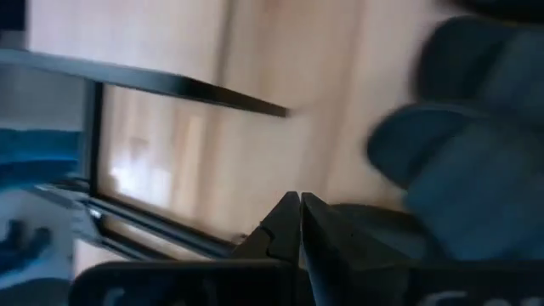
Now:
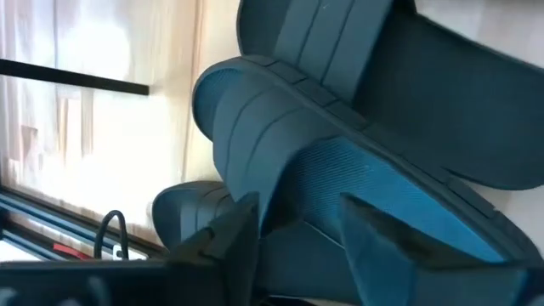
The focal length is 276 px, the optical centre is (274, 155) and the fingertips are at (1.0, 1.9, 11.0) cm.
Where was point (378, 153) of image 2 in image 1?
out of view
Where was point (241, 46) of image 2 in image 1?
[416, 91]
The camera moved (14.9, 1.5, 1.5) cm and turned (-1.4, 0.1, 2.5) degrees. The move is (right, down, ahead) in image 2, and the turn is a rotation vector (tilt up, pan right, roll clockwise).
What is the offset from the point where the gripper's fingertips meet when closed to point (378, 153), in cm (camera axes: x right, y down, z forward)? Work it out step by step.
Same point in image 1: out of view, so can't triangulate
Estimated depth ≈ 13.9 cm
Right of the camera = (x - centre x) · depth / focal length = (378 - 274) · 13.9 / 276 = 5.2 cm
Down from the camera = (y - centre y) · depth / focal length = (153 - 155) · 13.9 / 276 = -0.1 cm
From the fingertips = (right, down, depth) - fingertips = (5.2, -0.1, 13.9) - (1.0, 1.9, 11.0) = (4.2, -2.0, 2.9) cm
Between the fingers? no
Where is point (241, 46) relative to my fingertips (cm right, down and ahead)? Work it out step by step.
Same point in image 1: (416, 91)
Lens distortion: small
Corrected for the turn = (416, 91) rotated by (1.4, -0.1, -2.5) degrees = (413, 78)
Shift in x = 413 - 241 = 172 px
Pixels from centre = 413 - 274 = 139 px
Depth = (focal length · move right - pixels from centre · move ahead) / shift = (276 · 14.9 - 139 · 1.5) / 172 = (4112.4 - 208.5) / 172 = 3903.9 / 172 = 22.7 cm
Right of the camera = (x - centre x) · depth / focal length = (241 - 274) · 22.7 / 276 = -2.7 cm
Down from the camera = (y - centre y) · depth / focal length = (46 - 155) · 22.7 / 276 = -9.0 cm
From the fingertips = (right, down, depth) - fingertips = (-2.7, -9.0, 22.7) - (1.0, 1.9, 11.0) = (-3.7, -10.9, 11.7) cm
Between the fingers? no
